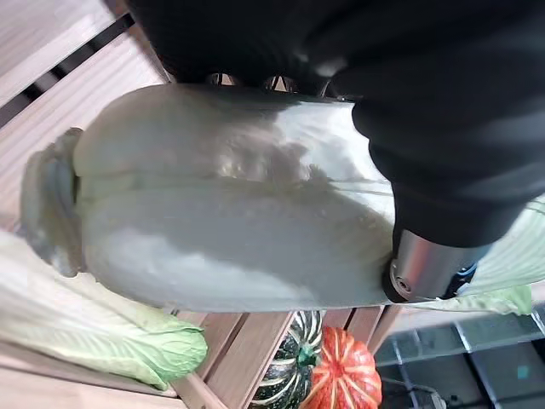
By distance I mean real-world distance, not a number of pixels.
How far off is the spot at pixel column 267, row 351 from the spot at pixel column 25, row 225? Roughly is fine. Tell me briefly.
~38 centimetres
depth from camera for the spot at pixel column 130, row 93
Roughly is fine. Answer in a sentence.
It's 9 centimetres away.
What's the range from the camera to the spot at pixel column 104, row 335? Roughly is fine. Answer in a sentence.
That's 28 centimetres.
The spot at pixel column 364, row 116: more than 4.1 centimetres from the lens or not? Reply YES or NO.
YES
